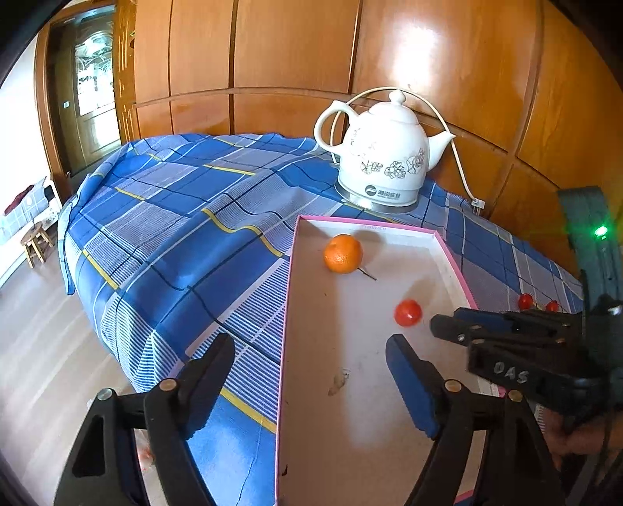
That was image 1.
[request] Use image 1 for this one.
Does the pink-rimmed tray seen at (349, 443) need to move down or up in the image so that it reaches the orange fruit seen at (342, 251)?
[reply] up
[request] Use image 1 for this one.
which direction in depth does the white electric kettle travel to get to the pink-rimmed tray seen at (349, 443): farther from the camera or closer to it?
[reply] closer
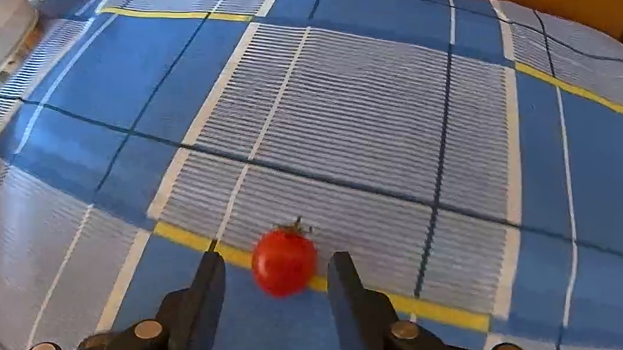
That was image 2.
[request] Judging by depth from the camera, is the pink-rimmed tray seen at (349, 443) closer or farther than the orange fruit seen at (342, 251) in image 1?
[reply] closer
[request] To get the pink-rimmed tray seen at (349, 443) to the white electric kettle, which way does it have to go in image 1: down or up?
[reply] up
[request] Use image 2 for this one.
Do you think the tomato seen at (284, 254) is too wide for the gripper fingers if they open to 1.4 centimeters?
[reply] Yes.
